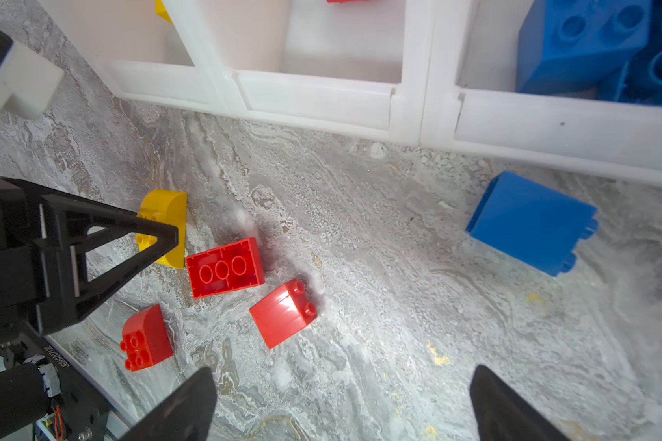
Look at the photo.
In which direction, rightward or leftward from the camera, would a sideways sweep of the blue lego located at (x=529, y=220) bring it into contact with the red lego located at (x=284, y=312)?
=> leftward
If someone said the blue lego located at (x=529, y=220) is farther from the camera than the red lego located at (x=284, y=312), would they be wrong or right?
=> wrong
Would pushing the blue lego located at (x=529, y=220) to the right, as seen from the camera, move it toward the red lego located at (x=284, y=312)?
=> no
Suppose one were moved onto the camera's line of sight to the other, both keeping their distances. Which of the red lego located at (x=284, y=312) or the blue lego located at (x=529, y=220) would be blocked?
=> the red lego
